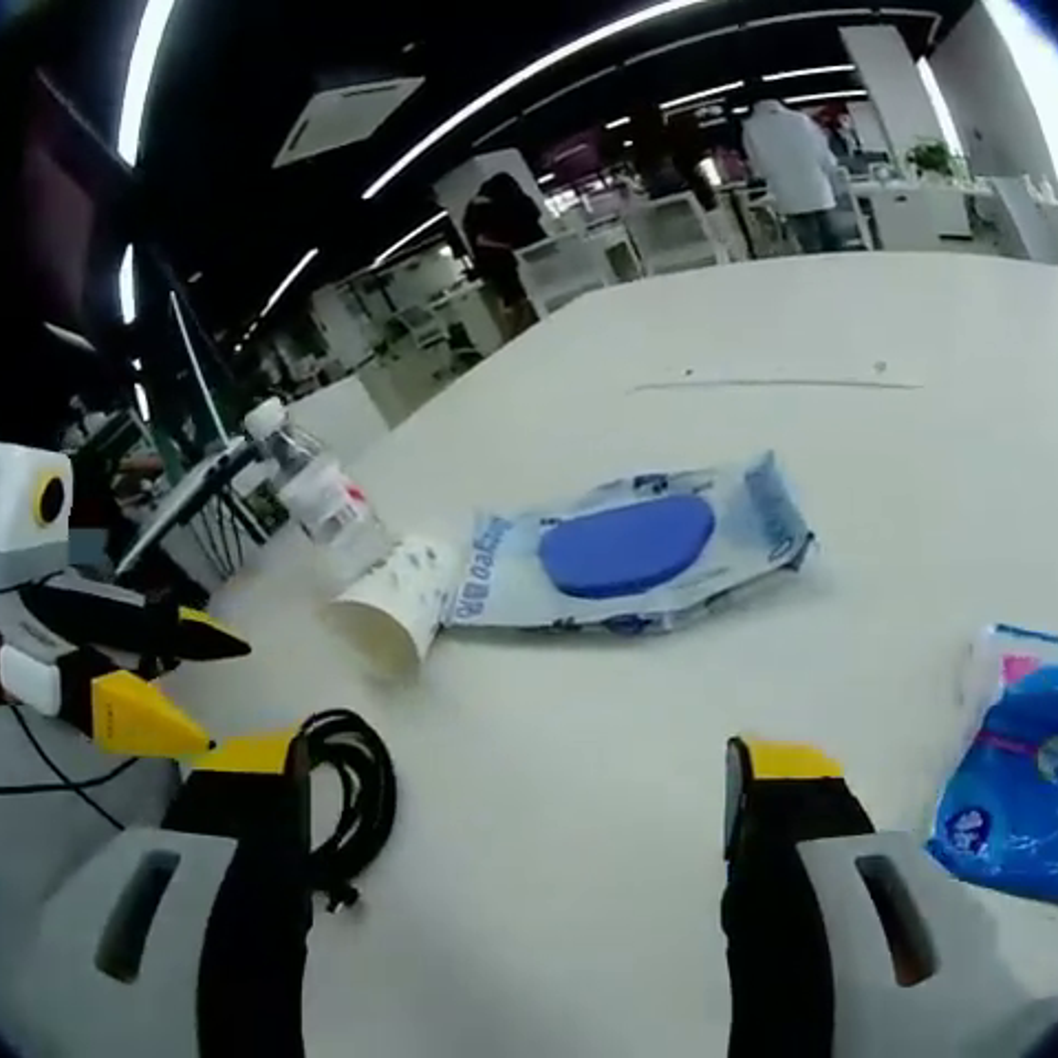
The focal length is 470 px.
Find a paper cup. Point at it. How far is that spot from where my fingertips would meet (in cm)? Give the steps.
Where the fingertips would meet: at (552, 726), depth ≈ 12.8 cm
Paper cup: at (386, 616), depth ≈ 24.1 cm
Forward = object depth − fingertip depth = 24.1 − 12.8 = 11.3 cm
Right of the fingertips ≈ -7.9 cm
Down from the fingertips ≈ -1.3 cm
Total distance = √(forward² + right² + down²) = √(11.3² + (-7.9)² + (-1.3)²) = 13.8 cm
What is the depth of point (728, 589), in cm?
20.5
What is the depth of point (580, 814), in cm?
16.4
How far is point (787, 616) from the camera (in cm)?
18.9
